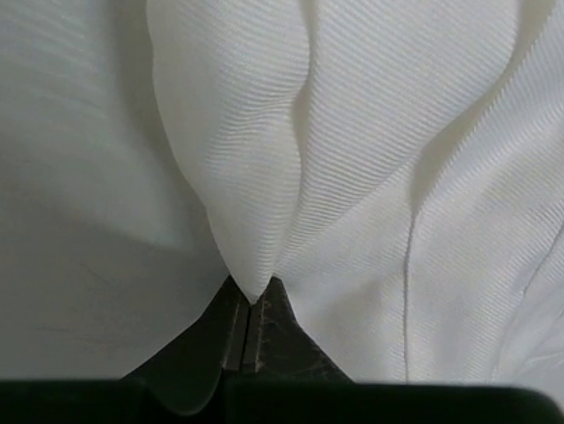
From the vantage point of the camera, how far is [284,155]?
124 millimetres

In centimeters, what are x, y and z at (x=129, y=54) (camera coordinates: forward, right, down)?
(10.9, -3.0, -3.1)

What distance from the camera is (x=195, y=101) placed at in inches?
4.30

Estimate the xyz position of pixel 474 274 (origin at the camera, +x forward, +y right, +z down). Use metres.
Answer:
(0.171, 0.060, 0.019)

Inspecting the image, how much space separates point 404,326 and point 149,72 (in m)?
0.11

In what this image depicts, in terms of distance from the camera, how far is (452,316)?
0.18 m

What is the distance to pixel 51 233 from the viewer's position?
12.1 cm

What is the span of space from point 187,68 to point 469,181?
8.9 centimetres

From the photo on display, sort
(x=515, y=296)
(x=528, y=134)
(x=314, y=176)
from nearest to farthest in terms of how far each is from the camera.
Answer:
(x=314, y=176)
(x=528, y=134)
(x=515, y=296)

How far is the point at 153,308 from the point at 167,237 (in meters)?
0.02

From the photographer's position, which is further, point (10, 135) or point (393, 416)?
point (10, 135)

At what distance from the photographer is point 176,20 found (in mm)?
101

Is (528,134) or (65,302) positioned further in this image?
(528,134)

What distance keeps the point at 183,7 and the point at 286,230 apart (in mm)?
57

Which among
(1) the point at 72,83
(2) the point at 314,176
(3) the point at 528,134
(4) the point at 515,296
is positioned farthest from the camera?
(4) the point at 515,296

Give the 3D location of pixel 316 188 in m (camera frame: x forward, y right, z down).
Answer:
(0.131, 0.008, -0.005)

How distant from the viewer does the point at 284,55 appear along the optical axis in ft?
0.36

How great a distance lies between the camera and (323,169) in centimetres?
12.9

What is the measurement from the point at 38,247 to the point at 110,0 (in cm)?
5.6

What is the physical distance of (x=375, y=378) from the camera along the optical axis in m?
0.19

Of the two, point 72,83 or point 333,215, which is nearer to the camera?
point 72,83

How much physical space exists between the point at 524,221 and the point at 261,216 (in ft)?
0.29

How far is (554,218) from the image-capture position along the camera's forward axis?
0.17 metres
